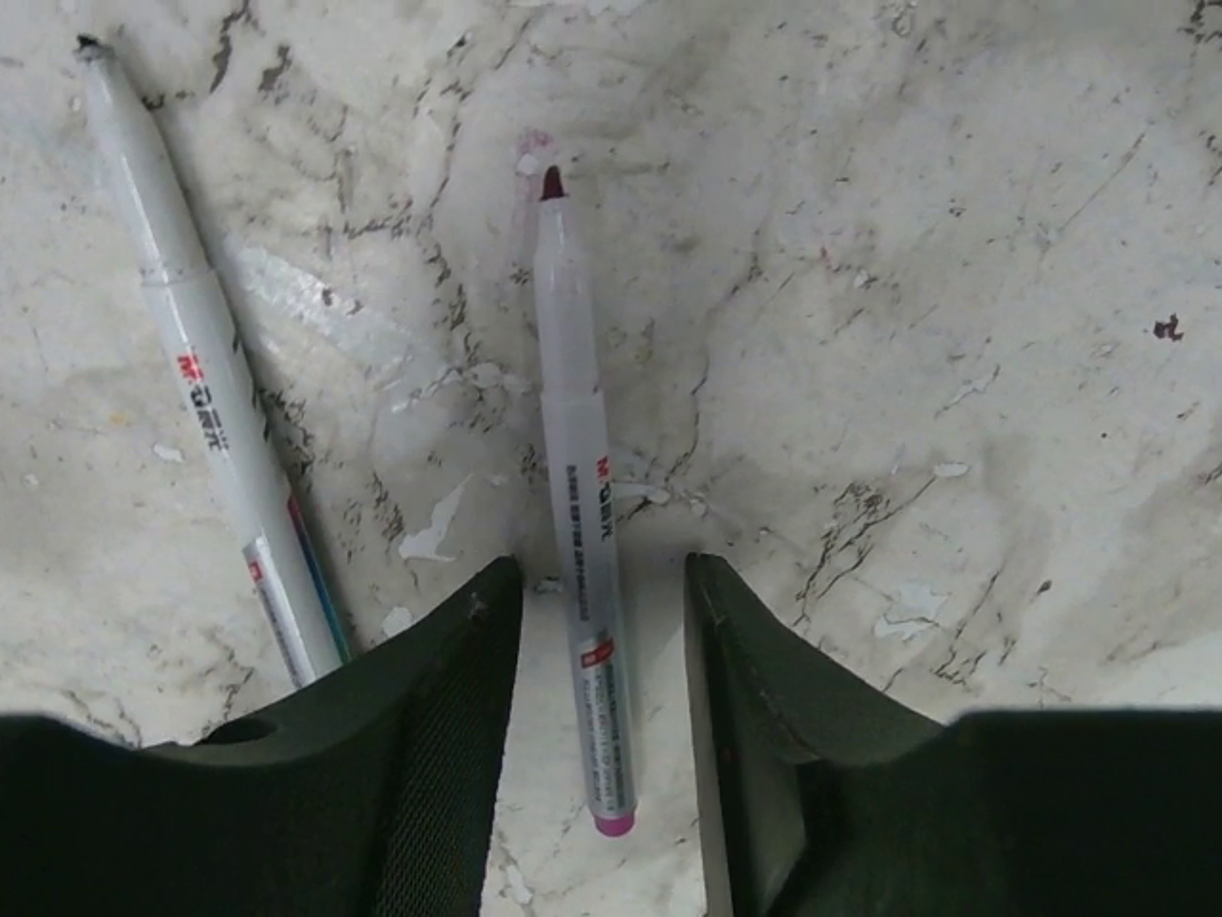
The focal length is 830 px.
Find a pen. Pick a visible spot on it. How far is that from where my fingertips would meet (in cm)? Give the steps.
Where the fingertips would meet: at (602, 572), depth: about 14.9 cm
Pen: at (182, 295), depth: about 11.5 cm
Forward = object depth - fingertip depth = 11.5 - 14.9 = -3.4 cm
Right of the fingertips: about -5.7 cm
Down from the fingertips: about -4.3 cm
Distance = sqrt(forward^2 + right^2 + down^2) = sqrt((-3.4)^2 + (-5.7)^2 + (-4.3)^2) = 7.9 cm
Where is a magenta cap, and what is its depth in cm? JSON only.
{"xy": [615, 826], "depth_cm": 17.1}
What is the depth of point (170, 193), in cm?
11.2
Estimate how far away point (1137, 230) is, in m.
0.13
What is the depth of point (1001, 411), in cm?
14.3
